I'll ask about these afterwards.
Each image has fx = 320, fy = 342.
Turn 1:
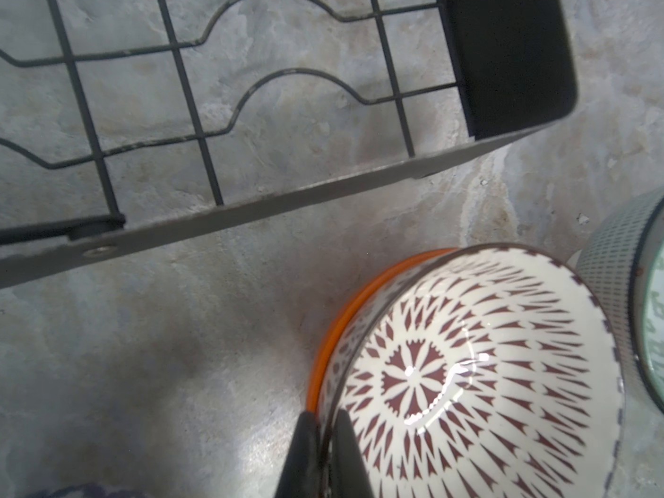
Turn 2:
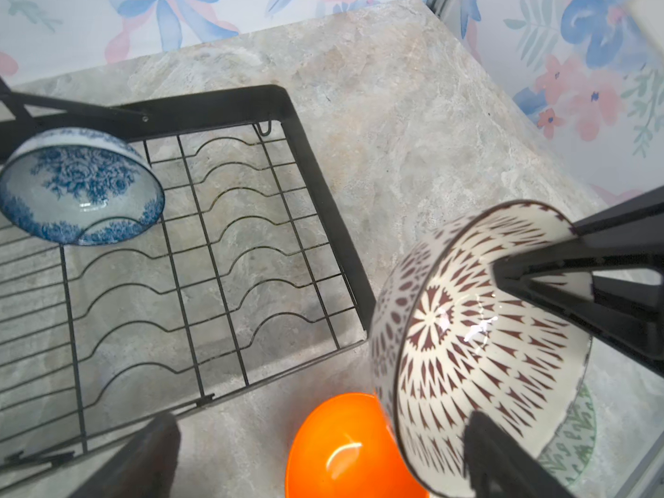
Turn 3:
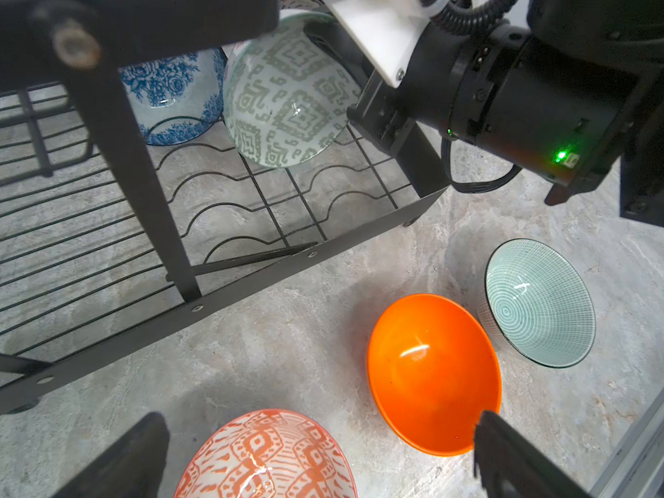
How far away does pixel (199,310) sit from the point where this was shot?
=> 234 millimetres
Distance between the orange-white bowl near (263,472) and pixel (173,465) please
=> 68 millimetres
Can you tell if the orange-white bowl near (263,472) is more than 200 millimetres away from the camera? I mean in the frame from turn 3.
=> Yes
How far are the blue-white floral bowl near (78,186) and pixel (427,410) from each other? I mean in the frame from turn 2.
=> 351 millimetres
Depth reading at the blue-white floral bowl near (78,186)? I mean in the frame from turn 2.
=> 300 millimetres
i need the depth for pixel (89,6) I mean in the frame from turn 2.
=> 362 millimetres
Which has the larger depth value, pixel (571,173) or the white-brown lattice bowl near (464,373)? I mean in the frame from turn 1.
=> Pixel (571,173)
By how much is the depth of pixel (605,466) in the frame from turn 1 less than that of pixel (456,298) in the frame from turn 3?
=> 231 millimetres
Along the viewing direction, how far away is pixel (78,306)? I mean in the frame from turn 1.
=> 133 millimetres
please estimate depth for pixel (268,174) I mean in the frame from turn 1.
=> 153 millimetres
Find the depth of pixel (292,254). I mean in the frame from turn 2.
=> 353 millimetres
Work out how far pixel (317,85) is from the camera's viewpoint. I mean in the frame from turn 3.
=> 277 millimetres
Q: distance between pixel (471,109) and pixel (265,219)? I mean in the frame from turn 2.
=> 387 millimetres
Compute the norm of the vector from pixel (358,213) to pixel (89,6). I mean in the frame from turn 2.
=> 392 millimetres
